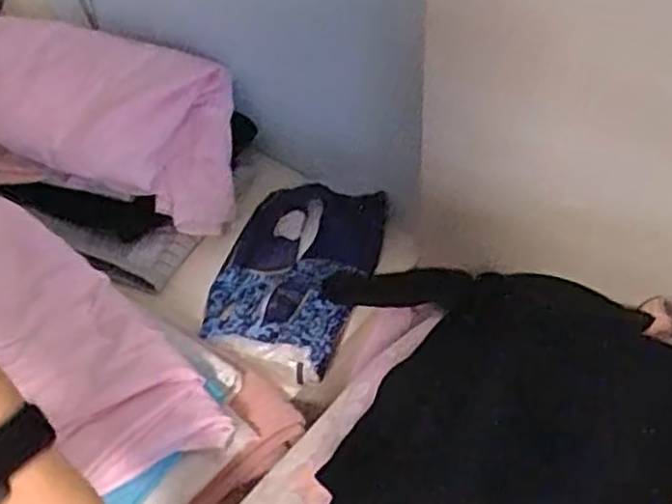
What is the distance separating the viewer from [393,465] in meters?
0.414

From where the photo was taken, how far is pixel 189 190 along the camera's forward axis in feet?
2.216

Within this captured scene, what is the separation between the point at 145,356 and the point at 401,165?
0.975 feet

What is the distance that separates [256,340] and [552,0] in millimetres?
343

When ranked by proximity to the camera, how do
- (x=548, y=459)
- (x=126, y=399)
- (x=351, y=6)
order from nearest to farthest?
1. (x=548, y=459)
2. (x=126, y=399)
3. (x=351, y=6)

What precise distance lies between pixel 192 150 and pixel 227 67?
0.311 ft

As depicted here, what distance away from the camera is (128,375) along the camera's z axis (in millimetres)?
525

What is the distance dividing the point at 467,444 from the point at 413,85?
31.7cm

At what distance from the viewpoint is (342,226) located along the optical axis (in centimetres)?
67.9

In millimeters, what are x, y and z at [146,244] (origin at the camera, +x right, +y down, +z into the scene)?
(-174, -7, 688)

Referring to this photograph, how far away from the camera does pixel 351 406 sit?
50.5 centimetres

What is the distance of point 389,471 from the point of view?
16.27 inches

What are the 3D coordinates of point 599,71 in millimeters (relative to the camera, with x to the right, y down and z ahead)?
(172, -118, 480)

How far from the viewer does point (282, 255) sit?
674 mm

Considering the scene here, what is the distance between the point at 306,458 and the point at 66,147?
36.9 centimetres

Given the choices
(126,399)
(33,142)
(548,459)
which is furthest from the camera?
(33,142)

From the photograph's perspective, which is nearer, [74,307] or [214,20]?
[74,307]

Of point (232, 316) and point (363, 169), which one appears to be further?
point (363, 169)

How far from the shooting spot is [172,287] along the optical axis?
0.665 m

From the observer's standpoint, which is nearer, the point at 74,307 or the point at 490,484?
the point at 490,484

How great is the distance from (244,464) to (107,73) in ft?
1.264

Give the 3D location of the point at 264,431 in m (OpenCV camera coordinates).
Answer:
(-0.053, 0.132, 0.549)

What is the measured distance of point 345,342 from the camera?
62.5 cm
